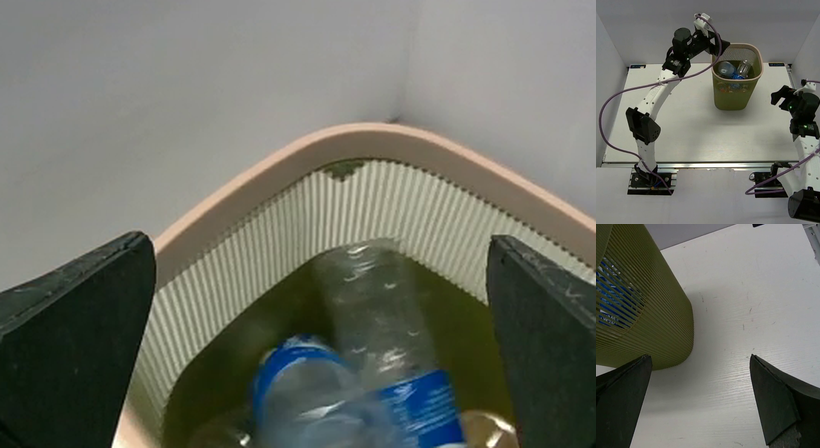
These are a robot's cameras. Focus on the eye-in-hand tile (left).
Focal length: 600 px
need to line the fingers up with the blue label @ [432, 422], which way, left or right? That's right.
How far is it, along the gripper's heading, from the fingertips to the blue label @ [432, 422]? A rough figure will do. About 0.03 m along the axis.
